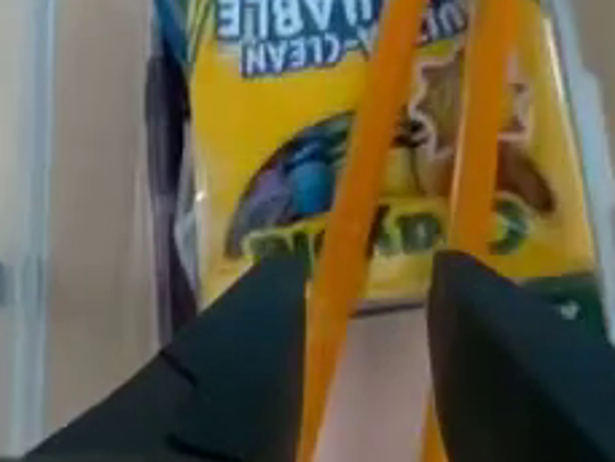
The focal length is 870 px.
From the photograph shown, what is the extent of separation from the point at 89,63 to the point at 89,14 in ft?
0.051

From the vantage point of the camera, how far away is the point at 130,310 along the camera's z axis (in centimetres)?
22.3

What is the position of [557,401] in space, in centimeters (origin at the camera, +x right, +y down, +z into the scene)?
(1.9, 1.3, 6.8)

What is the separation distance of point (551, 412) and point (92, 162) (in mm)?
190

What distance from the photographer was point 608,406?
0.068 metres

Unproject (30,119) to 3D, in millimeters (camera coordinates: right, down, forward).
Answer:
(-81, -33, 250)

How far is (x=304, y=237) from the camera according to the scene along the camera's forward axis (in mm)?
159

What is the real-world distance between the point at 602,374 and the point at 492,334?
11mm

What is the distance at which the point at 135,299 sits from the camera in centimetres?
22.2

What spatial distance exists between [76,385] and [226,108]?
9.3cm

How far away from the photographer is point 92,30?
24.8 centimetres

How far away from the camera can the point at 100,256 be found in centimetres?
23.0

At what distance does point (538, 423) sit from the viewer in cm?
6.9

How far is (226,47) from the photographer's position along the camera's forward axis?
0.173m

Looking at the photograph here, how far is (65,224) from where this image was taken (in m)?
0.237

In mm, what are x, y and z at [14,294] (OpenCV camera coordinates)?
(-81, 17, 240)
